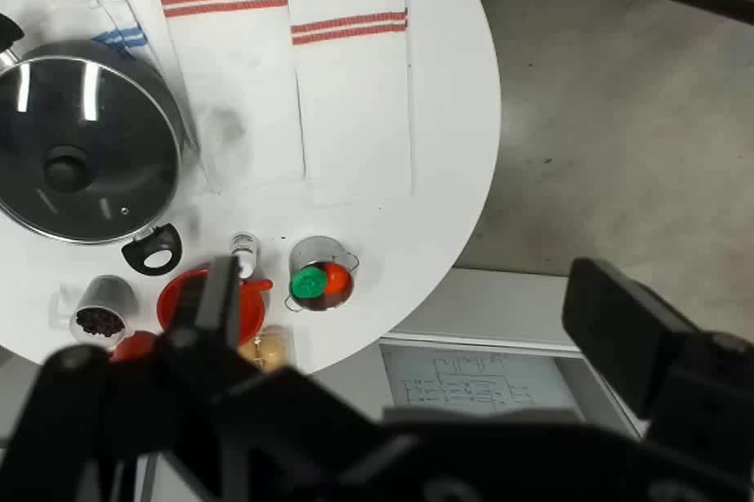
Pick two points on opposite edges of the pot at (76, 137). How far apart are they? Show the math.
True size ≈ 24.9 cm
Opposite edges: (28, 229), (100, 44)
Size in pixels = √((100 − 28)² + (229 − 44)²) = 199 px
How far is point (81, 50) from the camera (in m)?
0.67
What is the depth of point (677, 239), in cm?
172.3
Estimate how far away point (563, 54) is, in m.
1.44
